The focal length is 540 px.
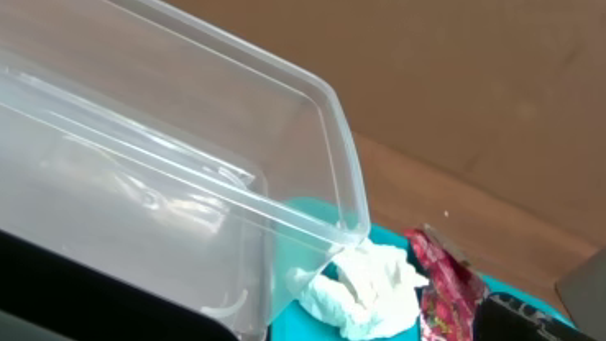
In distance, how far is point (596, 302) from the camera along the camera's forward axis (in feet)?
1.780

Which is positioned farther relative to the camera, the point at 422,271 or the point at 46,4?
the point at 422,271

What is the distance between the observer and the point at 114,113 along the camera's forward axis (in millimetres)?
402

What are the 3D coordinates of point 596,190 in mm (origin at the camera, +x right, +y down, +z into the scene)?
(357, 23, 719)

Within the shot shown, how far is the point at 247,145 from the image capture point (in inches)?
16.86

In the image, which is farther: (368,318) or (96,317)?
(368,318)

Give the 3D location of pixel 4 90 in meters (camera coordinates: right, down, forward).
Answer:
(-0.125, -0.033, 0.206)

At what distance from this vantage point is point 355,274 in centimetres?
36.7

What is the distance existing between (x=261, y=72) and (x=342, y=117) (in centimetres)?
7.2

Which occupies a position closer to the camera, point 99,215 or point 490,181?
point 99,215

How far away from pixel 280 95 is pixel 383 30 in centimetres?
23.9

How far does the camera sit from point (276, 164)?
0.425 m

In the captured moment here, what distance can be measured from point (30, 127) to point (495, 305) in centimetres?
19.4

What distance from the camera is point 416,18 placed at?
589mm

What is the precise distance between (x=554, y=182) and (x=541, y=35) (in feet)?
0.654

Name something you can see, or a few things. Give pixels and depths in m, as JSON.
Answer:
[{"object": "tub", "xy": [23, 125], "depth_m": 0.214}]

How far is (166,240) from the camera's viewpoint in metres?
0.285

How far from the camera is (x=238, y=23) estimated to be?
1.915 ft
